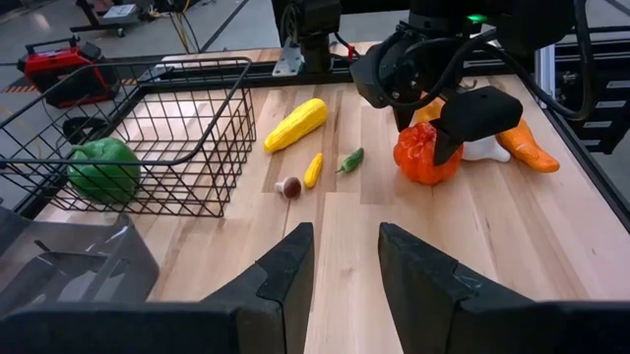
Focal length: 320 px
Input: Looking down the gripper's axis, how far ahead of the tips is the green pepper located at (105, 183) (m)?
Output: I'd say 0.276 metres.
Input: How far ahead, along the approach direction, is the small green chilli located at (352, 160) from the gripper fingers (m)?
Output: About 0.317 metres, forward only.
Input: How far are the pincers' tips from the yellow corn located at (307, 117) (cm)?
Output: Something like 39.4 centimetres.
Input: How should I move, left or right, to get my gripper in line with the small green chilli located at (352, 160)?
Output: Looks like right.
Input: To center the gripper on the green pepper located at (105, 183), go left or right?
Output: Confirmed: left.
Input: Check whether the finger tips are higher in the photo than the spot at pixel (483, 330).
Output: Yes.
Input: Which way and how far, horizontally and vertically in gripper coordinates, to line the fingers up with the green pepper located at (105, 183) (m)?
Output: The in-plane displacement from the gripper axis to the green pepper located at (105, 183) amounts to 0.279 metres to the left and 0.085 metres down.
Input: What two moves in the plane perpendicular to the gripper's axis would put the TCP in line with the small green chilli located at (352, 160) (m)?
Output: It's 0.036 metres to the right and 0.067 metres down in the gripper's frame.
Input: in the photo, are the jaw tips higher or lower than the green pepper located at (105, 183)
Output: In the photo, the jaw tips appear lower than the green pepper located at (105, 183).
